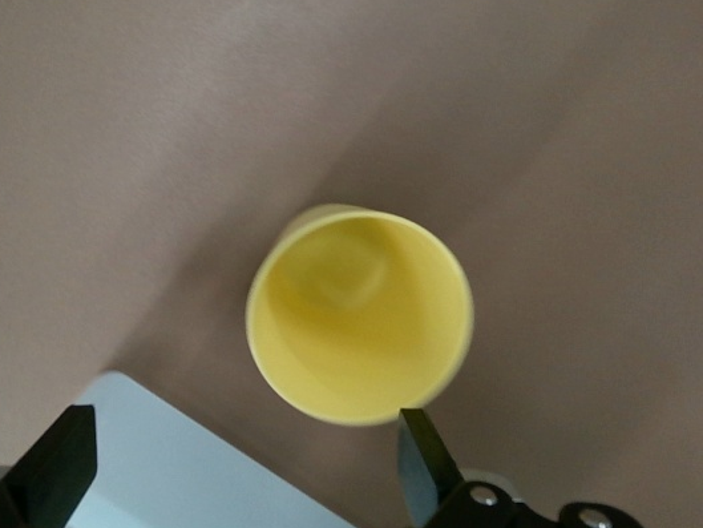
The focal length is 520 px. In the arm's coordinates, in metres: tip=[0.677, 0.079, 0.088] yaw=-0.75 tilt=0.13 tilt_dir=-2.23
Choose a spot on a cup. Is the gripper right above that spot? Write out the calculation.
Cup: pixel (360, 313)
Going straight down, the gripper lands at: (258, 305)
Gap right in the image ~ 0.050 m
Gap up in the image ~ -0.002 m
Image right, in the arm's axes = (cos(yaw), sin(yaw)) = (cos(-0.75), sin(-0.75)) = (0.732, -0.682)
Image up, in the arm's axes = (-sin(yaw), cos(yaw)) = (0.682, 0.732)
Move = gap right * image right + gap up * image up = 0.050 * (0.732, -0.682) + (-0.002) * (0.682, 0.732) = (0.035, -0.036) m
Target = tip + move = (0.677, 0.079) + (0.035, -0.036) = (0.712, 0.043) m
Distance to move = sqrt(0.035**2 + (-0.036)**2) = 0.050 m
Lined up (within 0.02 m)? 0.050 >= 0.02, so no
